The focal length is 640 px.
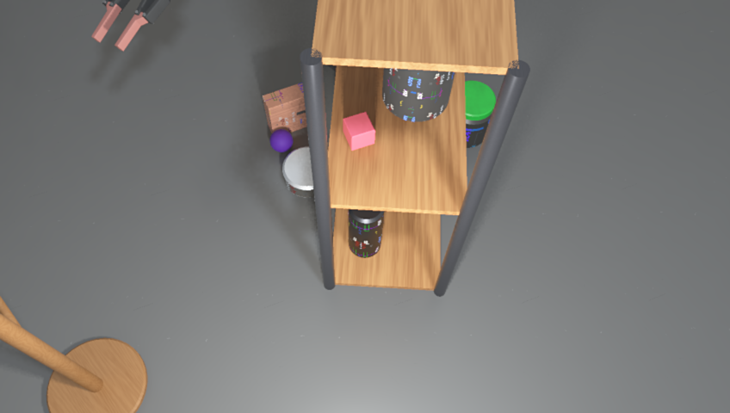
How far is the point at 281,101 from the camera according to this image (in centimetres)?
106.8

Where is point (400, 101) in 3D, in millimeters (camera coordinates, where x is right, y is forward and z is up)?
(44, 793, 131)

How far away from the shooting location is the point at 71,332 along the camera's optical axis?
0.967 meters

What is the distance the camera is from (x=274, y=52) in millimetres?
1230

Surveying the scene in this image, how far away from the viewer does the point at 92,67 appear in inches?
47.40

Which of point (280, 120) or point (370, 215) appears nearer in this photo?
point (370, 215)

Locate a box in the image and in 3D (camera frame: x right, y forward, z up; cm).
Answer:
(286,108), at (-13.3, 108.0, 16.6)

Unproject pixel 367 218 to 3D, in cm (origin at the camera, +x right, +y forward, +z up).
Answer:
(0.3, 90.8, -1.7)

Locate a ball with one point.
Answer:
(281, 140)

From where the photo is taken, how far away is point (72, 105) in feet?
3.814

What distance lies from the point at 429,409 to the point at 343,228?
12.40 inches

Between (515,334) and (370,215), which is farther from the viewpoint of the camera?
(515,334)

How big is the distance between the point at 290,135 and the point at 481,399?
0.533 m

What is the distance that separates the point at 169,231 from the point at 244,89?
30.9 centimetres

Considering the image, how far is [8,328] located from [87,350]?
0.293 m

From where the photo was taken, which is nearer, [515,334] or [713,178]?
[515,334]

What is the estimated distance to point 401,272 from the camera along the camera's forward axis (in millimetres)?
1015

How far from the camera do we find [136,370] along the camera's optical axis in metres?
0.929

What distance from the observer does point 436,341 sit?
973 millimetres
